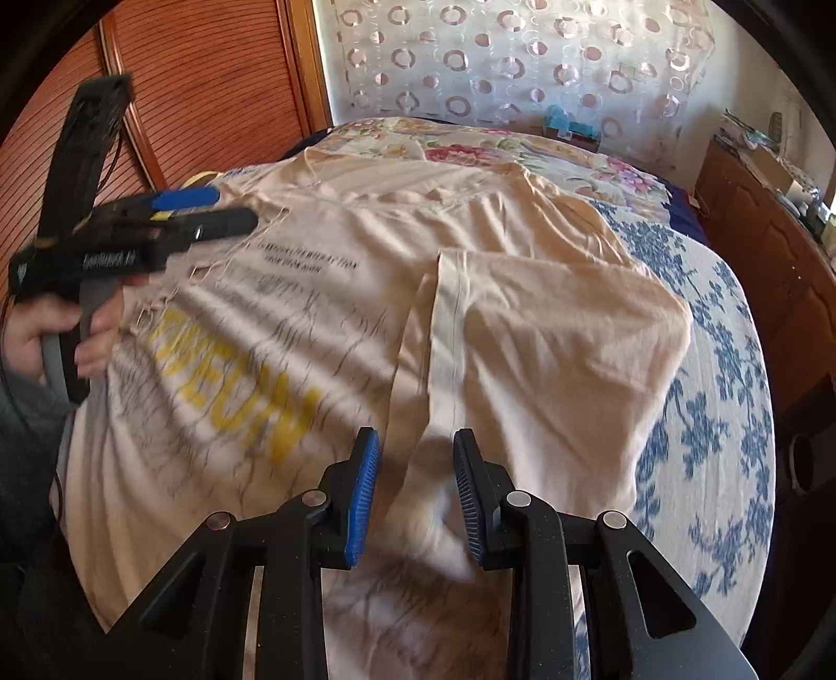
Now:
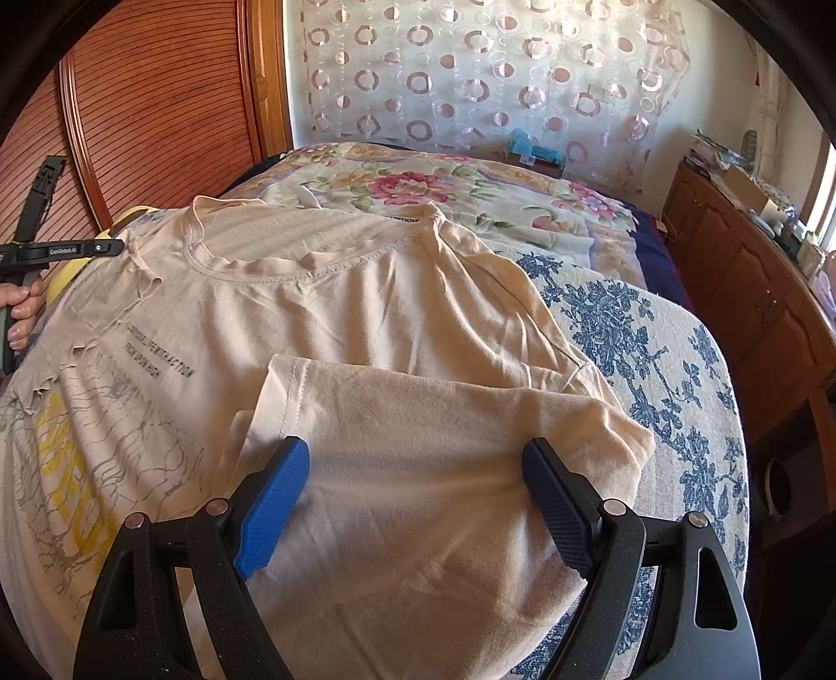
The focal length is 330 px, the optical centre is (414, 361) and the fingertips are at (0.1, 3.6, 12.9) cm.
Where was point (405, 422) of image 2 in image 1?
[541, 285]
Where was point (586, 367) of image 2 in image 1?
[641, 266]
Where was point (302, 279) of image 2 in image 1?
[433, 206]
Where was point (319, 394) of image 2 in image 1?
[478, 267]
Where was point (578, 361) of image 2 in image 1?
[636, 262]
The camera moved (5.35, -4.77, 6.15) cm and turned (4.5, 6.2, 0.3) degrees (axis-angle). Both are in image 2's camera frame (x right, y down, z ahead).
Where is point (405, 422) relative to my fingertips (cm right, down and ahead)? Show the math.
Same point in image 1: (541, 285)
Lens distortion: small
With the camera's turn undone = (541, 285) rotated by (-4.5, -6.2, -0.3) degrees = (500, 313)
Disparity in y = 313 - 422 = -109 px
Pixels from centre = 313 - 361 = -48 px
Depth = (focal length · move down - pixels from centre · move ahead) / disparity = (330 · (-4.77) - (-48) · 6.15) / (-109) = (-1574.1 - (-295.2)) / (-109) = -1278.9 / (-109) = 11.7 cm
Right of the camera = (x - centre x) · depth / focal length = (405 - 414) · 11.7 / 330 = -0.3 cm
Down from the camera = (y - centre y) · depth / focal length = (422 - 361) · 11.7 / 330 = 2.2 cm
Offset = (right, down, depth) - fingertips = (-0.3, 2.2, 11.7) - (0.1, 3.6, 12.9) = (-0.4, -1.4, -1.2) cm
Would the fingertips close on that exact spot? maybe
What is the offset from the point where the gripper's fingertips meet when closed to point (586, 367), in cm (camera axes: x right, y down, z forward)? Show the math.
Same point in image 1: (641, 266)
Lens distortion: too large to triangulate
Depth ≈ 14.9 cm
Right of the camera ≈ 8.6 cm
Down from the camera ≈ 0.3 cm
Offset = (right, down, depth) - fingertips = (8.6, 0.3, 14.9) - (0.1, 3.6, 12.9) = (8.5, -3.3, 2.0) cm
Would the fingertips close on that exact spot? no
